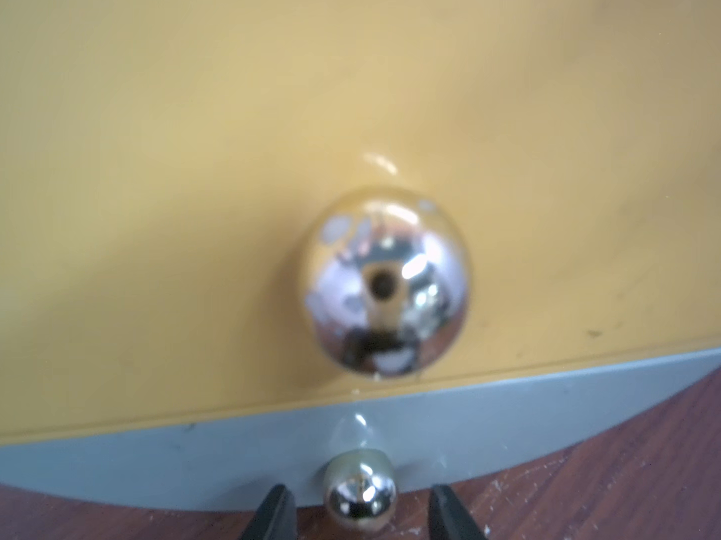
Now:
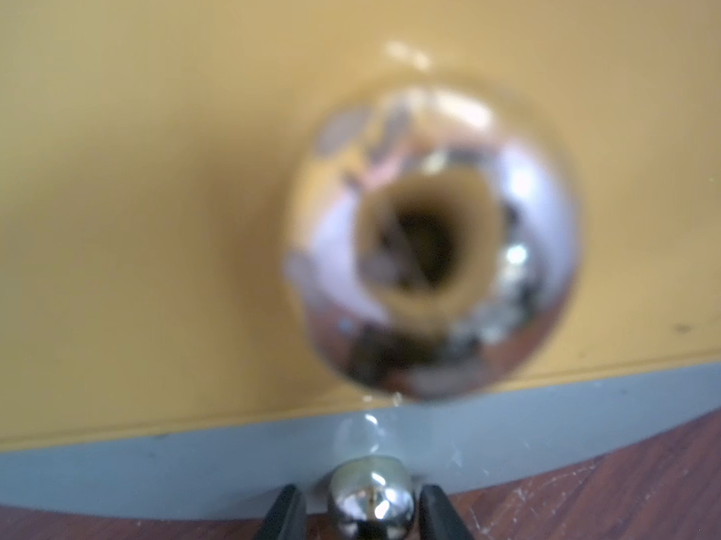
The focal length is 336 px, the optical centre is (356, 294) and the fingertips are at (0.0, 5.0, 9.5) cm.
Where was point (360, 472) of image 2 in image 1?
[351, 463]
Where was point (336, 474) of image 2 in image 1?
[330, 465]
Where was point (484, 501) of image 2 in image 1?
[465, 492]
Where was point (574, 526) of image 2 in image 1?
[544, 512]
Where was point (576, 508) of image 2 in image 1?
[546, 497]
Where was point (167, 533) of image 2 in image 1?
[177, 525]
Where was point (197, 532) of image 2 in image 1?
[204, 524]
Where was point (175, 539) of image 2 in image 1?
[185, 530]
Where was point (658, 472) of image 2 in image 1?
[620, 463]
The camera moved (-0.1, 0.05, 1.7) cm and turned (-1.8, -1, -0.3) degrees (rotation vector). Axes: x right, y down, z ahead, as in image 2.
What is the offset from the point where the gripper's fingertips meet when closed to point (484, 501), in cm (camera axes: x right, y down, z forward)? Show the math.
Same point in image 1: (465, 492)
Lens distortion: small
With the camera's turn undone = (465, 492) rotated by (1.8, 1, 0.3) degrees = (469, 480)
Shift in y = 480 − 501 = -21 px
Pixels from centre = 480 − 294 = 186 px
Depth = (focal length × move down − pixels from centre × move ahead) ÷ shift = (336 × 0.05 − 186 × 1.7) ÷ (-21) = (16.8 − 316.2) ÷ (-21) = -299.4 ÷ (-21) = 14.3 cm
Right of the camera ≈ 5.4 cm
Down from the camera ≈ 8.3 cm
Offset = (right, down, depth) − fingertips = (5.4, 8.3, 14.3) − (0.0, 5.0, 9.5) = (5.4, 3.3, 4.8) cm
If I closed now, would that point be between the fingertips? no
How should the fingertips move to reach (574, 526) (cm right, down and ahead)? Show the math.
Same point in image 1: (544, 512)
Lens distortion: small
With the camera's turn undone = (544, 512) rotated by (1.8, 1, 0.3) degrees = (547, 500)
Shift in x = 547 − 574 = -27 px
Pixels from centre = 547 − 356 = 191 px
Depth = (focal length × move right − pixels from centre × move ahead) ÷ shift = (336 × (-0.1) − 191 × 1.7) ÷ (-27) = (-33.6 − 324.7) ÷ (-27) = -358.3 ÷ (-27) = 13.3 cm
Right of the camera ≈ 8.7 cm
Down from the camera ≈ 8.6 cm
Offset = (right, down, depth) − fingertips = (8.7, 8.6, 13.3) − (0.0, 5.0, 9.5) = (8.7, 3.6, 3.8) cm
If I closed now, would that point be between the fingertips? no
